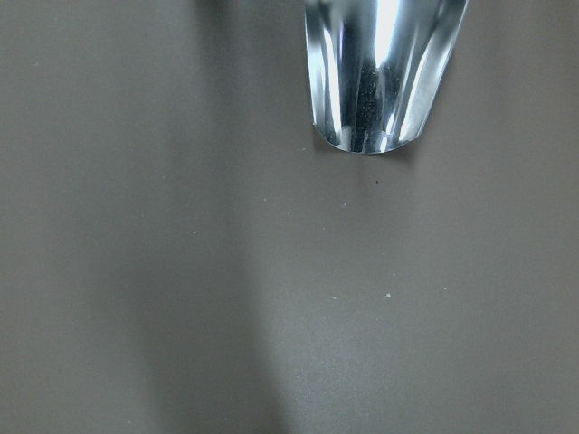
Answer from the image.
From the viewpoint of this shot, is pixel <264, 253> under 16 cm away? No
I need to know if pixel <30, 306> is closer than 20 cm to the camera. No
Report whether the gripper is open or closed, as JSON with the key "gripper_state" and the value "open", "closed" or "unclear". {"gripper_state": "unclear"}
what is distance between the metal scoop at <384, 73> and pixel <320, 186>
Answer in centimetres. 8.4 cm
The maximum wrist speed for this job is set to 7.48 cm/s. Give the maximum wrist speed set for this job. 7.48 cm/s
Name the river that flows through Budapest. The Danube
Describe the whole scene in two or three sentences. A shiny, curved metal piece that looks like a scoop extends into view from the top, right of centre, narrowing to a rounded end. Below it is a plain grey surface with a few tiny specks and a soft dark shadow running down the left of centre. No other distinct objects are in view.
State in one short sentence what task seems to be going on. No clear task is visible, as there is only a shiny metal scoop-like piece over an otherwise empty grey surface.
